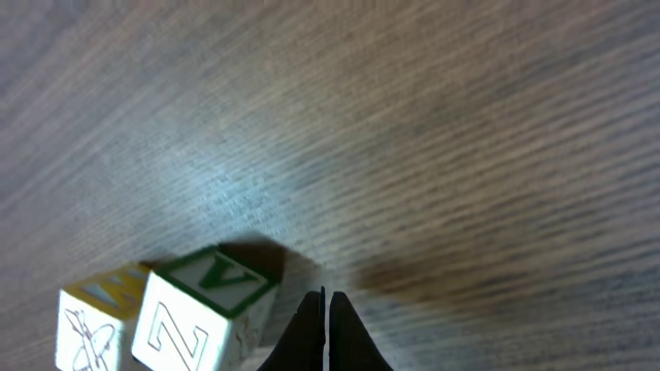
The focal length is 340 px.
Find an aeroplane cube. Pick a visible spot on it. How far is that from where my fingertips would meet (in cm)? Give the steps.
Where the fingertips would meet: at (326, 307), depth ≈ 9.5 cm
Aeroplane cube: at (209, 294), depth ≈ 9.6 cm
Ahead = object depth - fingertip depth = 9.6 - 9.5 = 0.1 cm
Right of the fingertips ≈ -3.4 cm
Down from the fingertips ≈ -0.3 cm
Distance = sqrt(ahead^2 + right^2 + down^2) = sqrt(0.1^2 + (-3.4)^2 + (-0.3)^2) = 3.4 cm
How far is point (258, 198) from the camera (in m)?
0.116
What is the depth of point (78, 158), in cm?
14.5
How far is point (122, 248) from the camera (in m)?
0.141
